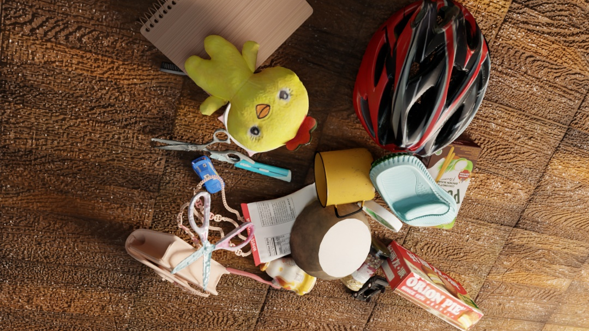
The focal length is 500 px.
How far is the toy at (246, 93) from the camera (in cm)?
74.6
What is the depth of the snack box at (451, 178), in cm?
100.0
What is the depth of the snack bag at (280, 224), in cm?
94.2
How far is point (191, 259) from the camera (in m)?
0.85
